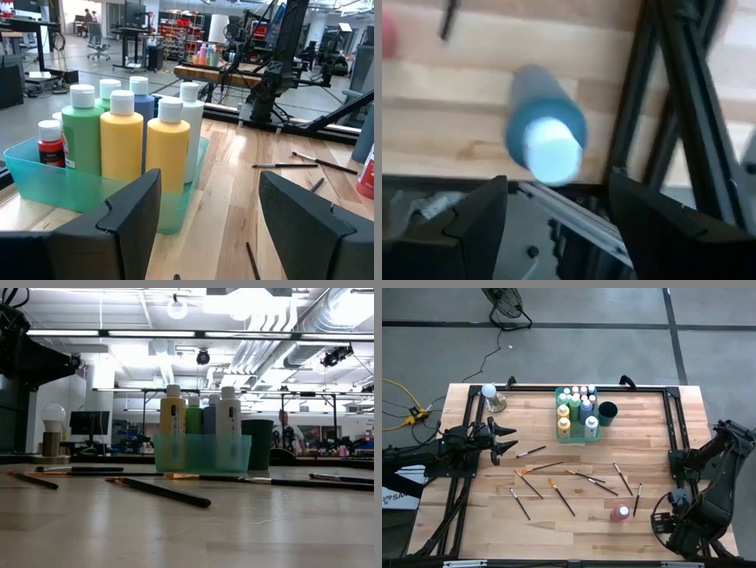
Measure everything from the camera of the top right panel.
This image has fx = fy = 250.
The camera sees the grey bottle located at x=545, y=136 at a depth of 12.3cm.
Relative to the jaws, the side-to-side position of the grey bottle located at x=545, y=136 is 0.7cm left.
